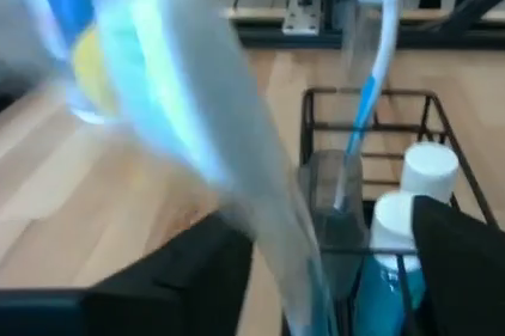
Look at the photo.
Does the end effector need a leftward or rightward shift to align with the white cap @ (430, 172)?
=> right
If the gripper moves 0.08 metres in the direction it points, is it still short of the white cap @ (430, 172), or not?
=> no
